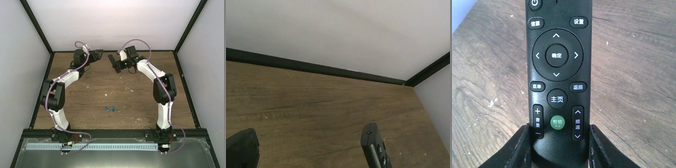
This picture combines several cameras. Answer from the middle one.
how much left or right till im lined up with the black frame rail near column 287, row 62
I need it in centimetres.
14.2 to the left
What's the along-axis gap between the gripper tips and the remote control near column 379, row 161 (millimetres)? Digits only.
45
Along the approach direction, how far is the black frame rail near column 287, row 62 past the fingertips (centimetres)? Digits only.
33.6
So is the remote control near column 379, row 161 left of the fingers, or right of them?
right
